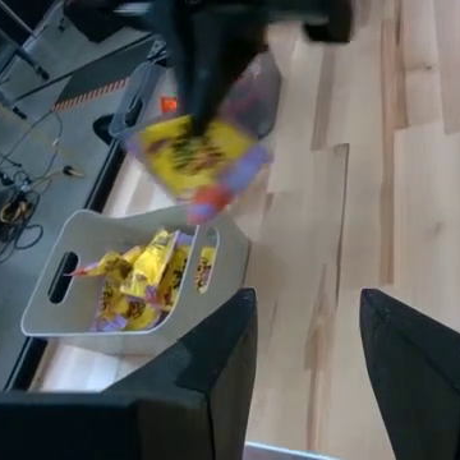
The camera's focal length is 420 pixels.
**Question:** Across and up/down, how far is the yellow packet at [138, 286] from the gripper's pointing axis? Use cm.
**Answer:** 13.5 to the left, 12.2 down

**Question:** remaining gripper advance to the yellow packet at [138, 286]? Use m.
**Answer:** 0.246

